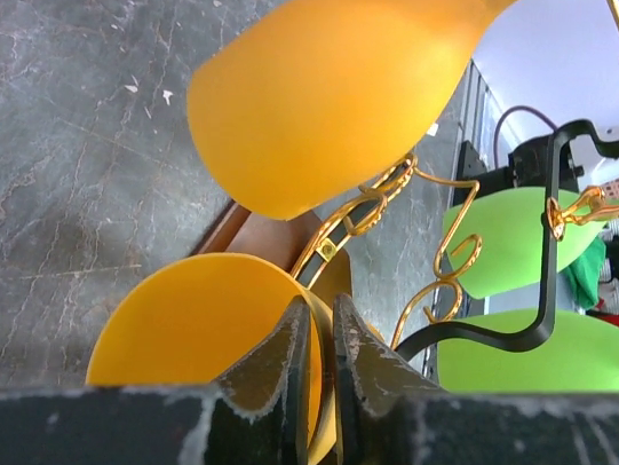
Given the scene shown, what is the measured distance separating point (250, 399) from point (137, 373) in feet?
0.34

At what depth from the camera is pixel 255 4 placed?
40.5cm

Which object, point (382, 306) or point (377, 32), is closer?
point (377, 32)

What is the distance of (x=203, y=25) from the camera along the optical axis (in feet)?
1.16

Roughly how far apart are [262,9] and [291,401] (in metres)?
0.41

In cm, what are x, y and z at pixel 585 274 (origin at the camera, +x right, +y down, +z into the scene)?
(56.1, 8.5, 87.8)

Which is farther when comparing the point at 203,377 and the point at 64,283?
the point at 64,283

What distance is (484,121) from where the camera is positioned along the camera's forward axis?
30.90 inches

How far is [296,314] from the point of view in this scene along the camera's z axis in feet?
0.39

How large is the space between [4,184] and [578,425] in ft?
0.87

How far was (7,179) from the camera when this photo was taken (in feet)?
0.76

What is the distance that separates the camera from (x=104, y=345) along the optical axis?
0.491ft

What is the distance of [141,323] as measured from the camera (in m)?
0.16

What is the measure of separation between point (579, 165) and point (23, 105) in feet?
1.75

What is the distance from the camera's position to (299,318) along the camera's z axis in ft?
0.38

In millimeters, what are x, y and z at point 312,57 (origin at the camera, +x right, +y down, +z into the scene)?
(1, -60, 153)

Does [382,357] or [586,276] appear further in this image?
[586,276]
